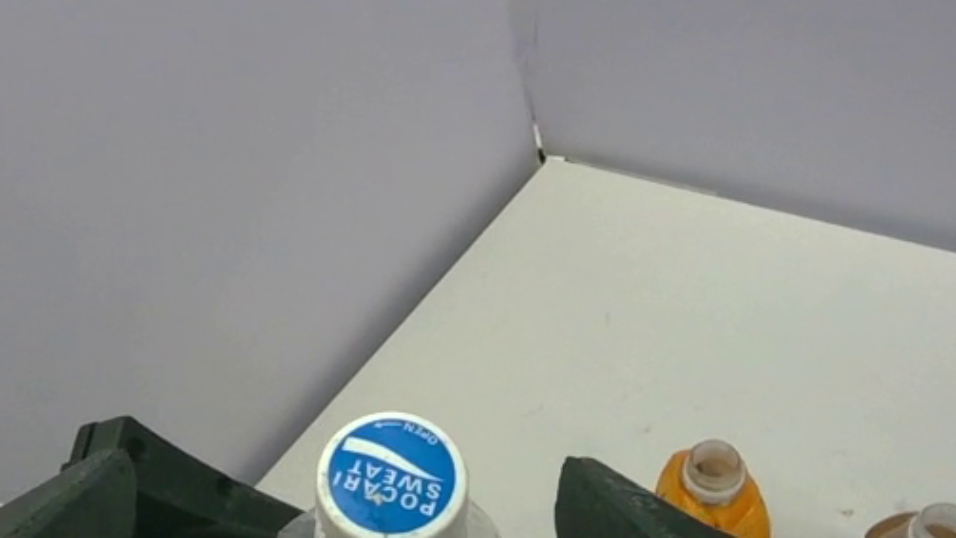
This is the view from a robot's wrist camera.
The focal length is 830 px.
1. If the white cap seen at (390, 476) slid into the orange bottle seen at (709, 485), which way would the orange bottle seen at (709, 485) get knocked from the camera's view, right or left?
right
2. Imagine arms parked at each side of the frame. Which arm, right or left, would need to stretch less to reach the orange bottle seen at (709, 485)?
right
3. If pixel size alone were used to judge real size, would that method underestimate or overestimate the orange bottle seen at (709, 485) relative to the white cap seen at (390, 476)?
underestimate
